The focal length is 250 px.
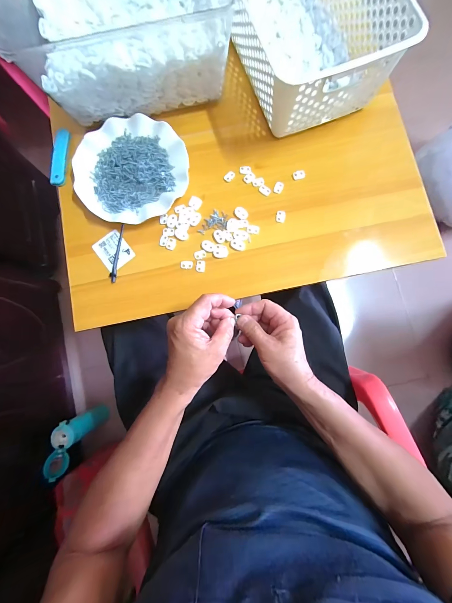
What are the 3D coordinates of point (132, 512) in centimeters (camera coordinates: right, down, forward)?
(-11.2, 25.3, 30.1)

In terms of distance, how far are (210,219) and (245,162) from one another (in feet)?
0.39

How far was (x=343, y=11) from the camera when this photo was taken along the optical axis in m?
0.42

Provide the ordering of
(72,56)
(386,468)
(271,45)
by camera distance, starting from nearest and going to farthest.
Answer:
(386,468) < (72,56) < (271,45)

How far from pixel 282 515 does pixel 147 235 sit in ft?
1.35

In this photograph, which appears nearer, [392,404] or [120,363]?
[392,404]

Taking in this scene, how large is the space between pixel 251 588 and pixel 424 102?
1.55 meters

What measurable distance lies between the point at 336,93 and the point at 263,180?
150 mm

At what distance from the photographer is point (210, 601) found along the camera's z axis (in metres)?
0.20

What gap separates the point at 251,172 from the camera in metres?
0.42

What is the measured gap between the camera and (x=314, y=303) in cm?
47.5

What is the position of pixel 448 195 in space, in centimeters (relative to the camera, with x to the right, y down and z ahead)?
(70.5, -33.5, 79.4)

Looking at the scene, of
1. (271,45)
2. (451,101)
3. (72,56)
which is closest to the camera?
(72,56)

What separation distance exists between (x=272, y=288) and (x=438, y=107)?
119.9cm

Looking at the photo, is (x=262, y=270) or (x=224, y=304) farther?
(x=262, y=270)

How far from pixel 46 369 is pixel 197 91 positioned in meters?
0.80

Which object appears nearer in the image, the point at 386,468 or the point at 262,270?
the point at 386,468

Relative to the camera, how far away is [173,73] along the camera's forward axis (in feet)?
1.21

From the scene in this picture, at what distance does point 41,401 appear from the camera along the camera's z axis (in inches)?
28.02

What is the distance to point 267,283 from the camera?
40.1 cm

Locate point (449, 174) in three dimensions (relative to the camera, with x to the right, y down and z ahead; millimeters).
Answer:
(697, -396, 782)

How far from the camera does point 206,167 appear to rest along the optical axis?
0.43 metres

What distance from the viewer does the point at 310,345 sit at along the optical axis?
46.6cm
